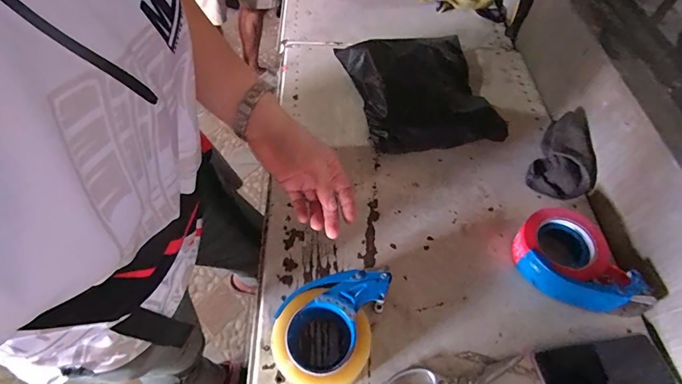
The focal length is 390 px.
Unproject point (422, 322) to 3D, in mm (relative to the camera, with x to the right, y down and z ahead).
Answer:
(110, 177, 526)

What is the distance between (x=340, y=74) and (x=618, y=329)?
0.628 metres

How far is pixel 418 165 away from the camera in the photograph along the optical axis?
68.4 centimetres

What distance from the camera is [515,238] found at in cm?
57.6

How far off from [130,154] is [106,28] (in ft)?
0.232

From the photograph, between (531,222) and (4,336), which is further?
(531,222)

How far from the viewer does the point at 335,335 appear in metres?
0.502

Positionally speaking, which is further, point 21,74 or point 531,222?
point 531,222

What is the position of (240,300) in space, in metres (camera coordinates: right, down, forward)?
(-0.333, 0.362, 1.298)

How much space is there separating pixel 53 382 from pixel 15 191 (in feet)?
1.179

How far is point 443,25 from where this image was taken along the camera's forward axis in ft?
3.165

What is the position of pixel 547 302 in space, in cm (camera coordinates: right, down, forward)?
(29.2, 15.6, 55.0)

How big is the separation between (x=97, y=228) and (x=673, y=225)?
639 mm

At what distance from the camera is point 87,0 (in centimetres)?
19.3

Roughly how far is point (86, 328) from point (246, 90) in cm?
26.6

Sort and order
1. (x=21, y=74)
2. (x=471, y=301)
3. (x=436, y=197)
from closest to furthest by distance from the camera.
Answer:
(x=21, y=74), (x=471, y=301), (x=436, y=197)

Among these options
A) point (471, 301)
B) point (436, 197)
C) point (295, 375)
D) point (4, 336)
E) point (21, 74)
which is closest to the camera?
point (21, 74)

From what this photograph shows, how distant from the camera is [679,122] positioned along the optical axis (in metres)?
0.554

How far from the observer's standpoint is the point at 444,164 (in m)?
0.689

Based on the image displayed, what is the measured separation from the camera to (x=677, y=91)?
556mm

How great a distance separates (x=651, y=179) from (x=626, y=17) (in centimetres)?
32.6

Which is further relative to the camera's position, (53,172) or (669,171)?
(669,171)

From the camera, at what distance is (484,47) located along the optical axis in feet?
2.959
